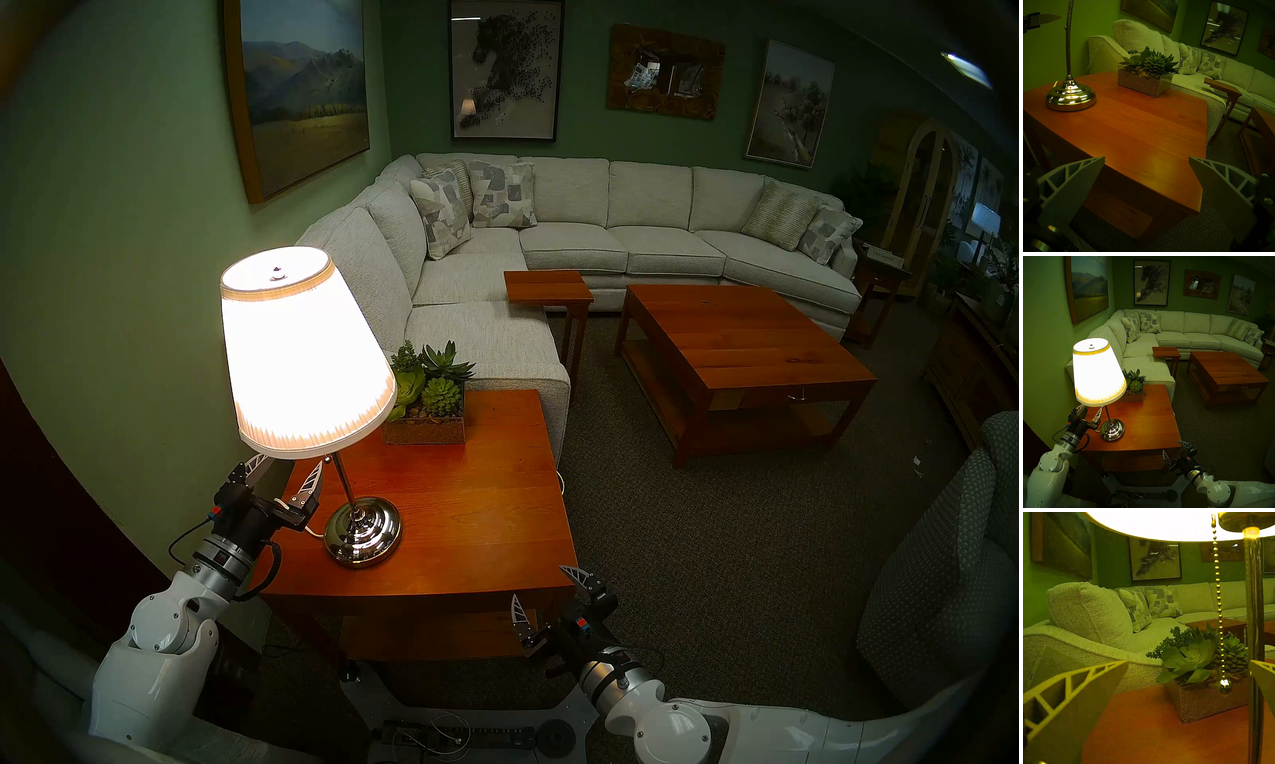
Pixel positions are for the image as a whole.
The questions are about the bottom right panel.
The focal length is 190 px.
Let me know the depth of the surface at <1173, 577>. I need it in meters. approx. 2.68 m
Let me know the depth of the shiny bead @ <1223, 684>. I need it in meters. approx. 0.14 m
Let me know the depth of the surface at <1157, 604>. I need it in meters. approx. 2.27 m
